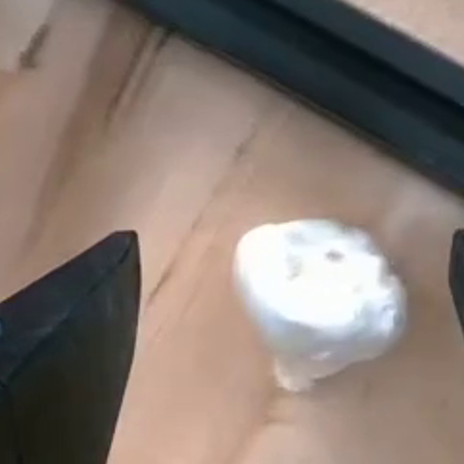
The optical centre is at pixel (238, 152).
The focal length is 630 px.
**Question:** Give the 3D coordinates of the garlic bulb relative to the camera origin, in millimetres, with the axis convention x right, y down, z forward.
**Answer:** (13, 28, 119)

